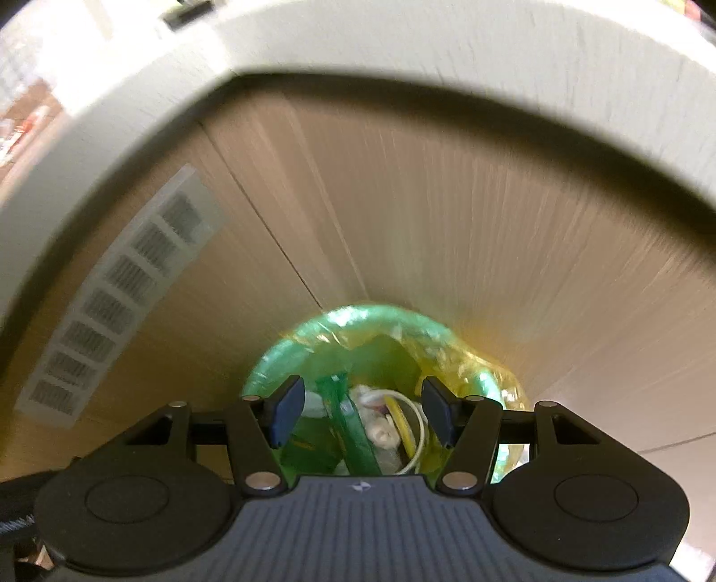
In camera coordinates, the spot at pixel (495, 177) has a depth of 18.3cm.
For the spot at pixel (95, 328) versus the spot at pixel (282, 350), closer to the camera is the spot at pixel (95, 328).
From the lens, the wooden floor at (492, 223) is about 21.7cm away.
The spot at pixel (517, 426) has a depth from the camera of 8.2cm.
